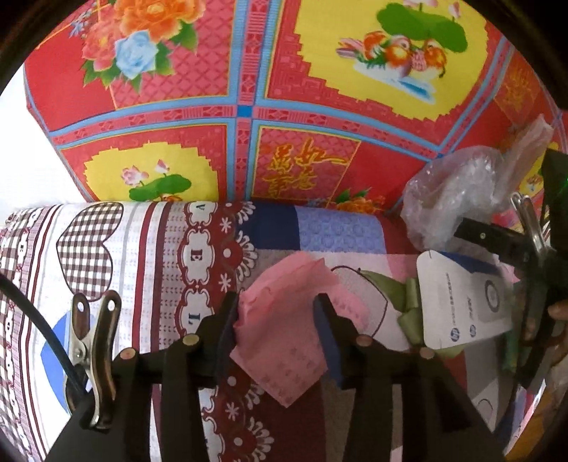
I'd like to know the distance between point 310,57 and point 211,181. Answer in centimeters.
10.5
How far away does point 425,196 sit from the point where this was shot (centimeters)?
13.8
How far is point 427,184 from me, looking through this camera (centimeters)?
13.9
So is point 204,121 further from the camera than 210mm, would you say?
No.
